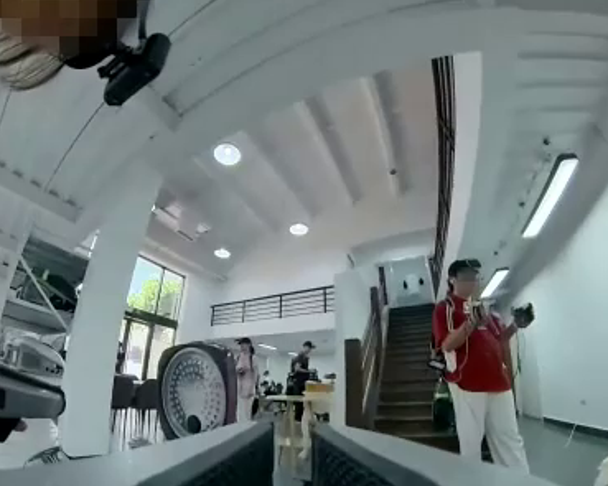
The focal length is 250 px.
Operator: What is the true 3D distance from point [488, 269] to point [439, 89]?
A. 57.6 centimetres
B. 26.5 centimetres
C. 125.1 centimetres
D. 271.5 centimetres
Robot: D. 271.5 centimetres
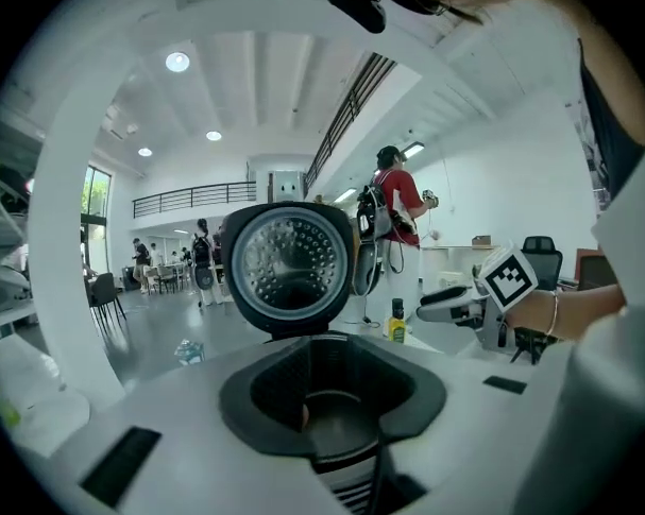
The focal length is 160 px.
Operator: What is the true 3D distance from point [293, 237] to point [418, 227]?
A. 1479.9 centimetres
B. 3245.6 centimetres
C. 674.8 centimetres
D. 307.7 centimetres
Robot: D. 307.7 centimetres
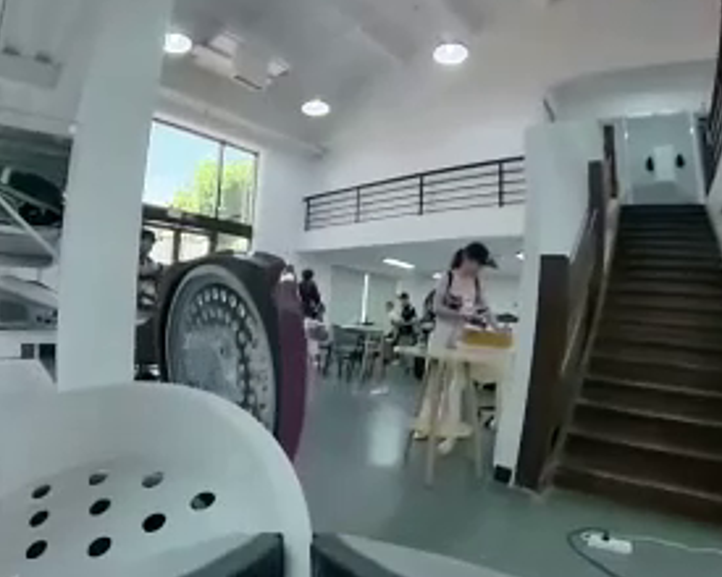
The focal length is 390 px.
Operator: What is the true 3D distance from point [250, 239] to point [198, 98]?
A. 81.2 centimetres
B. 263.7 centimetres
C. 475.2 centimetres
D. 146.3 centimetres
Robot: B. 263.7 centimetres
